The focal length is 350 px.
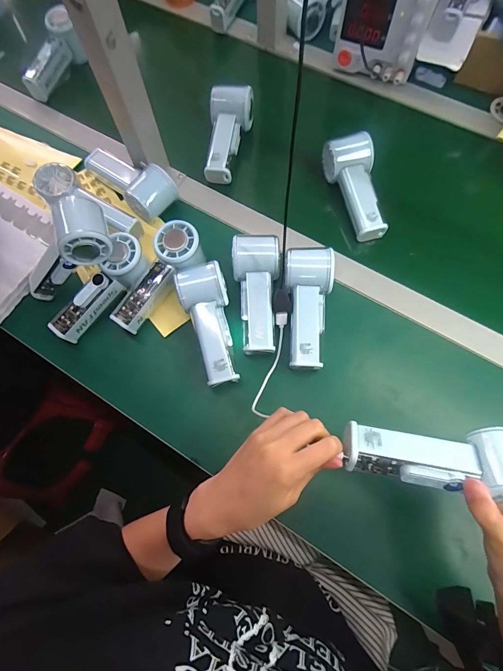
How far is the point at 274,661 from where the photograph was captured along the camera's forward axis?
308mm

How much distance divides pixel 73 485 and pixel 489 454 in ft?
3.621

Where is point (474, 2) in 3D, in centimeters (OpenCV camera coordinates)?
(35.0, -52.1, 57.5)

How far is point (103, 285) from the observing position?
445 mm

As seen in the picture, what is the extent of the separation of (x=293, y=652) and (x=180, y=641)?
13.8cm

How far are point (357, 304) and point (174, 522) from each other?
0.332m

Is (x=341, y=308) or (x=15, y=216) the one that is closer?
(x=341, y=308)

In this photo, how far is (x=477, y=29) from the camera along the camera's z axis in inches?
21.49

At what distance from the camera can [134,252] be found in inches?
17.38

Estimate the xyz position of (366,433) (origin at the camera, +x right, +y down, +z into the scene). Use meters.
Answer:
(0.095, 0.082, 0.286)

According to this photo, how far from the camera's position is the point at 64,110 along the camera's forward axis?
2.223ft

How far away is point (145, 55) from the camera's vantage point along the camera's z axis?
837 millimetres

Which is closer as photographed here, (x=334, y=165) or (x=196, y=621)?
(x=196, y=621)

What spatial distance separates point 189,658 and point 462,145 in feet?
2.574

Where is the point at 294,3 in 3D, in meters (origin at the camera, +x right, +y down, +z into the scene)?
(0.074, -0.563, 0.621)

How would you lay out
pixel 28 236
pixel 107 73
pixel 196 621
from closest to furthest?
1. pixel 196 621
2. pixel 107 73
3. pixel 28 236

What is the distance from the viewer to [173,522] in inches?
12.28

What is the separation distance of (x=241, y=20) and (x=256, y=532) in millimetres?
895

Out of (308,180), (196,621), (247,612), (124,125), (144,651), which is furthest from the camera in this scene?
(308,180)

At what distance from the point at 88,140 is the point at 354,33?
528 mm

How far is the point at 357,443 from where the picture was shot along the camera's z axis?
279 mm

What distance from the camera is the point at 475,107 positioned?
0.601 meters

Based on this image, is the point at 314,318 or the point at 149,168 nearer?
the point at 314,318
